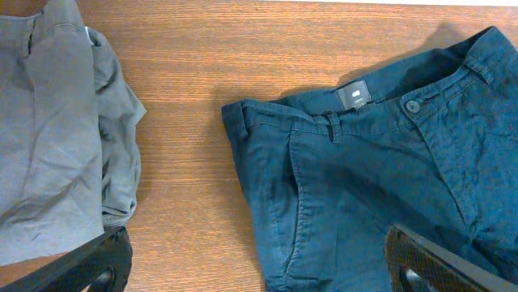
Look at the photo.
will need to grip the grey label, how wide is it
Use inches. 1.6
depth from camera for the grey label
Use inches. 13.6
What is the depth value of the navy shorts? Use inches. 13.4
